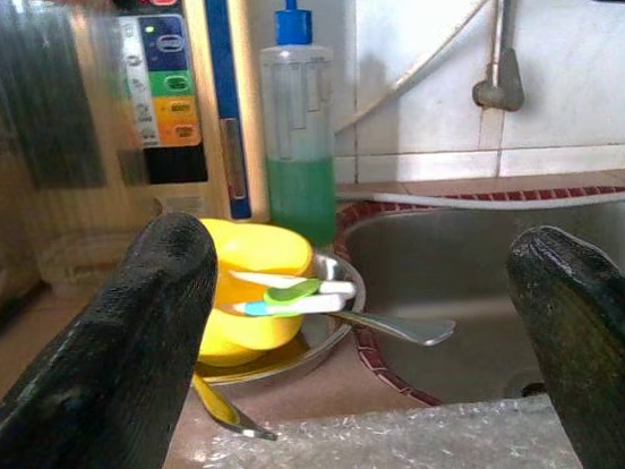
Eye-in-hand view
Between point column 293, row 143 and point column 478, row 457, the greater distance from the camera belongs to point column 293, row 143.
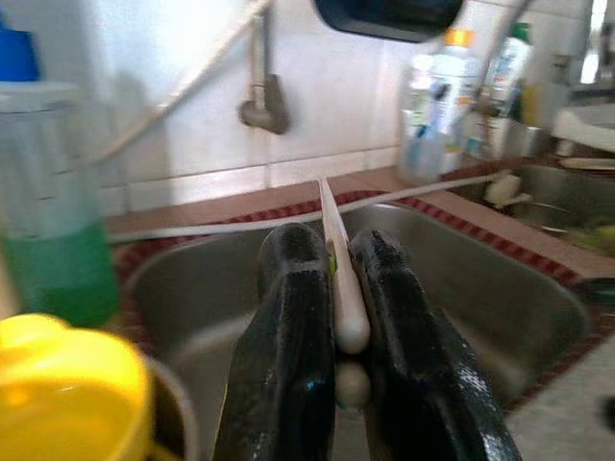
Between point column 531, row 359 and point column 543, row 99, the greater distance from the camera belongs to point column 543, row 99.
